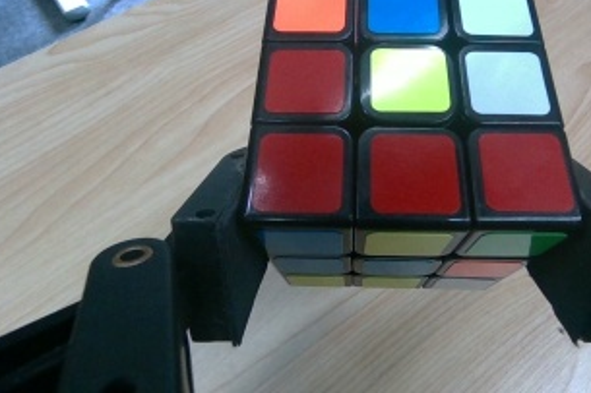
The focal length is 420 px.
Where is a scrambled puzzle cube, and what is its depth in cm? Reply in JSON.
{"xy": [409, 111], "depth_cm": 8.0}
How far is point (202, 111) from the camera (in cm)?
25.0
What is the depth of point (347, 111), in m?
0.08
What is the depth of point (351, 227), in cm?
7.2
